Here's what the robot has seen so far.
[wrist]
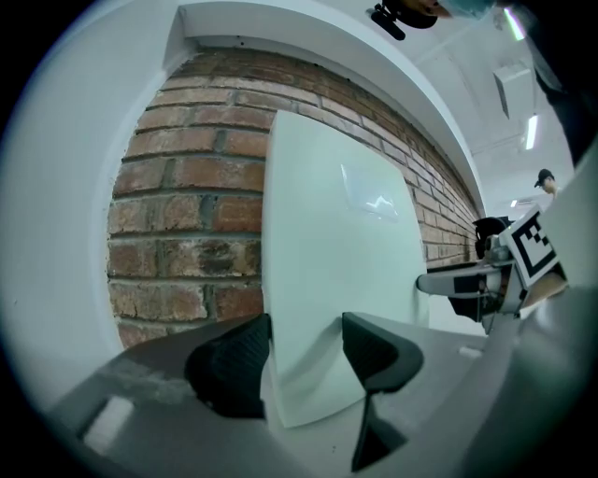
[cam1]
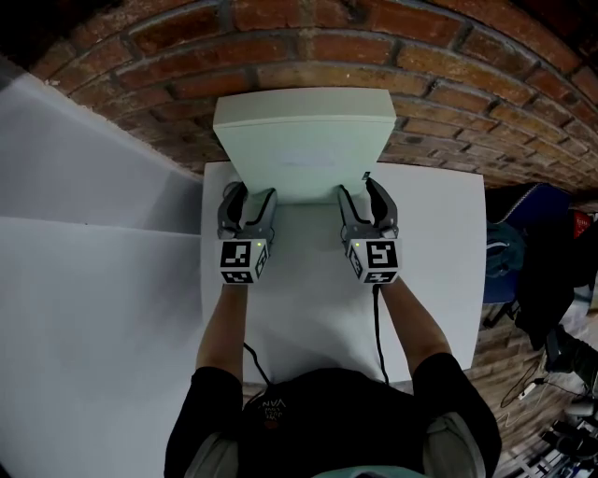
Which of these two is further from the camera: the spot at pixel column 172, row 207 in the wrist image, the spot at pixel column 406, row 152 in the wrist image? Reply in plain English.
Of the pair the spot at pixel column 172, row 207 in the wrist image and the spot at pixel column 406, row 152 in the wrist image, the one farther out is the spot at pixel column 406, row 152 in the wrist image.
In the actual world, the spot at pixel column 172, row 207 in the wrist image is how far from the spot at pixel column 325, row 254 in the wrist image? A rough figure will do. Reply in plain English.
distance from the spot at pixel column 172, row 207 in the wrist image to the spot at pixel column 325, row 254 in the wrist image is roughly 8 inches
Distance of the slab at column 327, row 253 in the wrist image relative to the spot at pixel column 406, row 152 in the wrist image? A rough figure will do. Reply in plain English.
A straight line from the spot at pixel column 406, row 152 in the wrist image to the slab at column 327, row 253 in the wrist image would be 20 inches long.
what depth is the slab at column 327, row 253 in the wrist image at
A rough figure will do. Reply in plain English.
Seen from the camera, the slab at column 327, row 253 in the wrist image lies at a depth of 4 inches.
